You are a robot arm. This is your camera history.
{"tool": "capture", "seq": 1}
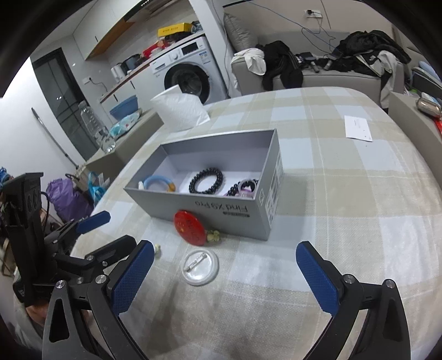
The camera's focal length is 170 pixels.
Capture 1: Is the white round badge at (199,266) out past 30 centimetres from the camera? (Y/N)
N
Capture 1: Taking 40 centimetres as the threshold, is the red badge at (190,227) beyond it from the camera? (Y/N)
N
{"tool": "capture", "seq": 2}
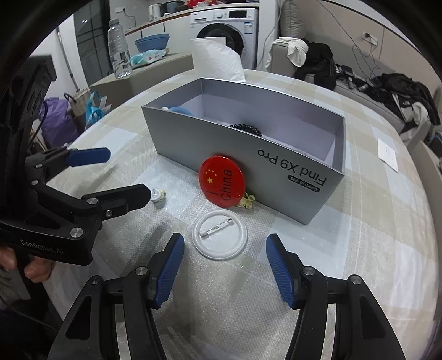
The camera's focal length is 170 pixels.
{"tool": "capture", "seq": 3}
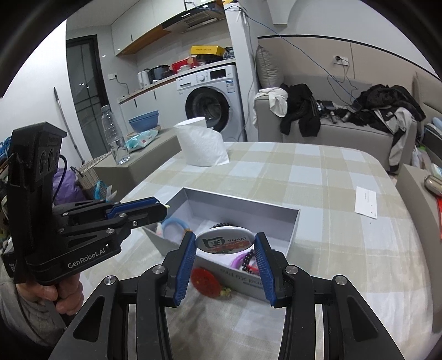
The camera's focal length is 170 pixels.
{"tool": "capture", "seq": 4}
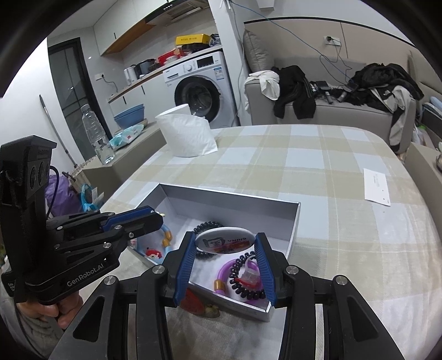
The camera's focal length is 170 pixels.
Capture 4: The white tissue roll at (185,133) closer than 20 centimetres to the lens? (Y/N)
N
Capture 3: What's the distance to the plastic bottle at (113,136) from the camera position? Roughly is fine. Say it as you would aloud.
Forty-six centimetres
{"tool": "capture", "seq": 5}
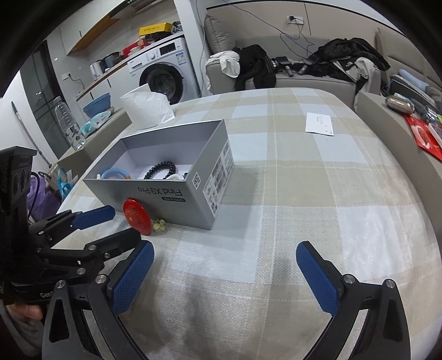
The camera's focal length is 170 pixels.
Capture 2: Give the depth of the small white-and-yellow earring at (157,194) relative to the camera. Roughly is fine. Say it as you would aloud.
Fourteen centimetres
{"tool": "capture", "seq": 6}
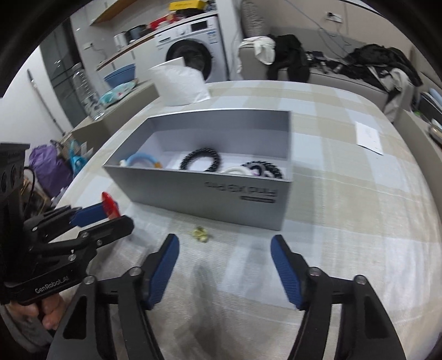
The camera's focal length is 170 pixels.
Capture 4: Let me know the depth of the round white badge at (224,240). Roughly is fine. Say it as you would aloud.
Eleven centimetres
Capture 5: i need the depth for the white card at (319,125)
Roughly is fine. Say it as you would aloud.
Twenty-five centimetres
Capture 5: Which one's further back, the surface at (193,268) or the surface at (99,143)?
The surface at (99,143)
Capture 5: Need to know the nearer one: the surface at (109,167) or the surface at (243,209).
The surface at (243,209)
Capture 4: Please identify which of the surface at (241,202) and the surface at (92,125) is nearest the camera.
The surface at (241,202)
